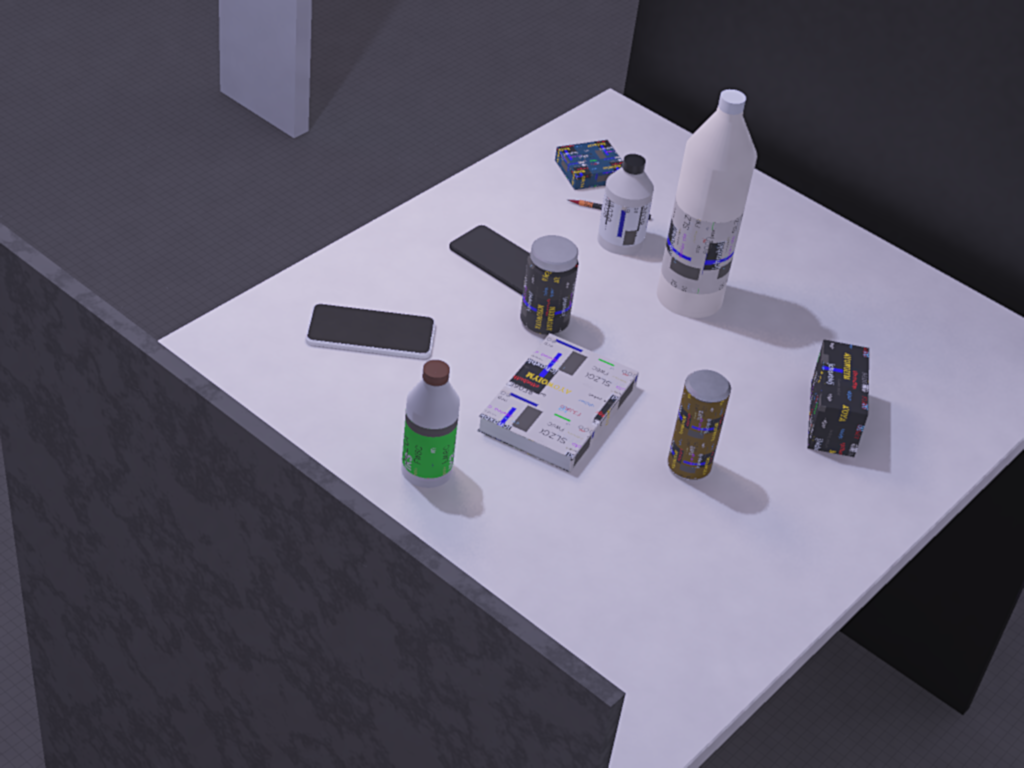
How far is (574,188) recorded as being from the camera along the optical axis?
7.981 feet

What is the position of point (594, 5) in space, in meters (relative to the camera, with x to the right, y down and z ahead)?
(0.211, -0.968, 4.424)

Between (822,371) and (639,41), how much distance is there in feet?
2.514

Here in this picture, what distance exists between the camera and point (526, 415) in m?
2.047

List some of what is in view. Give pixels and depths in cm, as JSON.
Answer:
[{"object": "box", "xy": [839, 398], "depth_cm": 205.3}, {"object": "phone", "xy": [493, 255], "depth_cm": 229.4}]

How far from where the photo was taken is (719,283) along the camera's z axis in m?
2.225

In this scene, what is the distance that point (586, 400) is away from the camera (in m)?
2.077

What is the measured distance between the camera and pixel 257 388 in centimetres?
207.0

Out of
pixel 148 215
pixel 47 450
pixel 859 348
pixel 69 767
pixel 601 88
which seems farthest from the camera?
pixel 601 88

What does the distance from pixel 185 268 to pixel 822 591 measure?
191.3 centimetres

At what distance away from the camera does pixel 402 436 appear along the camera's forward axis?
2034 mm

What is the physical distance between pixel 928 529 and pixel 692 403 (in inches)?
12.65

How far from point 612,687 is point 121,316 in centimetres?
63.0

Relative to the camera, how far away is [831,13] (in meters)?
2.373

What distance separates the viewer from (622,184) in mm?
2274

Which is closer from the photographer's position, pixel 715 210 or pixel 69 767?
pixel 715 210

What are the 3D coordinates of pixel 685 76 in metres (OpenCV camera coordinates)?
(0.261, -0.463, 2.603)

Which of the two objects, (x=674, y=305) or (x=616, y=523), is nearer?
(x=616, y=523)
